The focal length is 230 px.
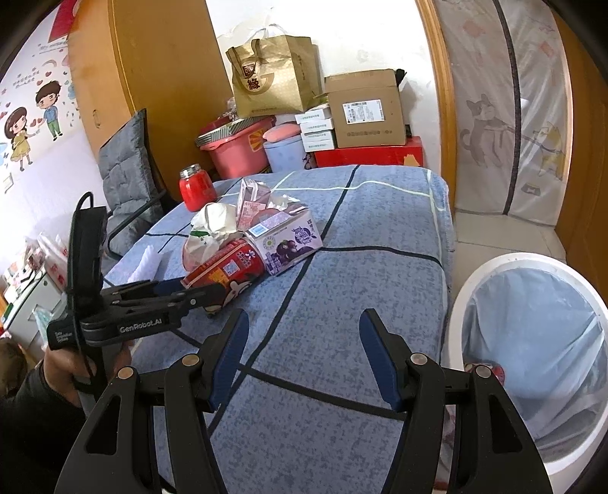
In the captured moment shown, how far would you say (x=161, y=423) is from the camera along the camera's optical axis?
13.9 centimetres

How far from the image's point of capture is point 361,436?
11.4 cm

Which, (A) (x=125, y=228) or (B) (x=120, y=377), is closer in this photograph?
(B) (x=120, y=377)

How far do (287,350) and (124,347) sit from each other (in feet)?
0.489

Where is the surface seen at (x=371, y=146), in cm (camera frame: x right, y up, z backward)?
(23.6, 36.9, -70.6)

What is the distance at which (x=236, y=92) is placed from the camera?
0.717m

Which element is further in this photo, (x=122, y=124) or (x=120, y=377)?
(x=122, y=124)

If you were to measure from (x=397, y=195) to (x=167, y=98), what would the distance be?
934 mm

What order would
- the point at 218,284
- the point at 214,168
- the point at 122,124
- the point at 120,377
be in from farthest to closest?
the point at 214,168, the point at 122,124, the point at 218,284, the point at 120,377

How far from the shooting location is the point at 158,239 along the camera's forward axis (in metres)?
0.447

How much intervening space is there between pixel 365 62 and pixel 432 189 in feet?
2.222

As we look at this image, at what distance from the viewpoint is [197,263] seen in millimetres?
244

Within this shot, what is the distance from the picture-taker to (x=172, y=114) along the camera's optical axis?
71.1 cm

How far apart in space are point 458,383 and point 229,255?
0.226 metres

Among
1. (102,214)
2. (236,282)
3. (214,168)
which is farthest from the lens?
(214,168)

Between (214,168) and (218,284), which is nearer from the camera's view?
(218,284)

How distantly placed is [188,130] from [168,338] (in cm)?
91.0

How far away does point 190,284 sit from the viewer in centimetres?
21.7

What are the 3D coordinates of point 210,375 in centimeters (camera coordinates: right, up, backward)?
(-3.1, -4.1, -6.8)

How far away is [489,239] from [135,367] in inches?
52.29

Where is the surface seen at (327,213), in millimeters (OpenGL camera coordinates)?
(38, 63, -343)

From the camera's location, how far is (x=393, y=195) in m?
0.335

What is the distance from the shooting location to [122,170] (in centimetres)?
55.7
